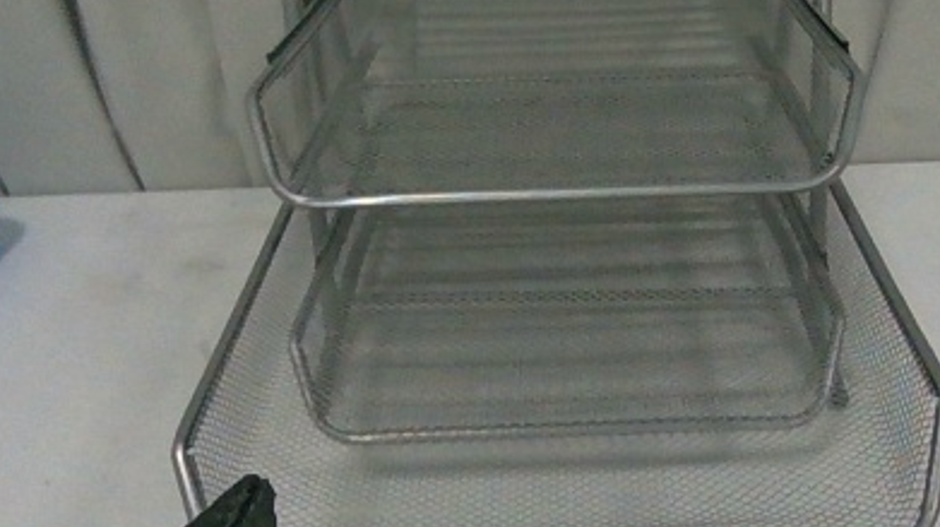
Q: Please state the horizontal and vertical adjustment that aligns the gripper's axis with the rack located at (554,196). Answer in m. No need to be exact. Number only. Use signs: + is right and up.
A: [-0.01, -0.10]
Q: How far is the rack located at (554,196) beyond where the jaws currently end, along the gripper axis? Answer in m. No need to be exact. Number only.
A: 0.28
